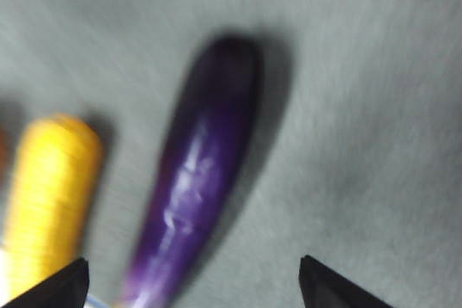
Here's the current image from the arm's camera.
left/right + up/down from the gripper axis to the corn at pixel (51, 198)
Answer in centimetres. left by 8.9 centimetres; down by 2.7 centimetres
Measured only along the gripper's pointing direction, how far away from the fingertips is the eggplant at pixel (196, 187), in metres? 0.087 metres
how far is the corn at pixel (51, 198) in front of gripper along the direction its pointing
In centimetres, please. 11.4 centimetres
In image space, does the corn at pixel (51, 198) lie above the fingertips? yes
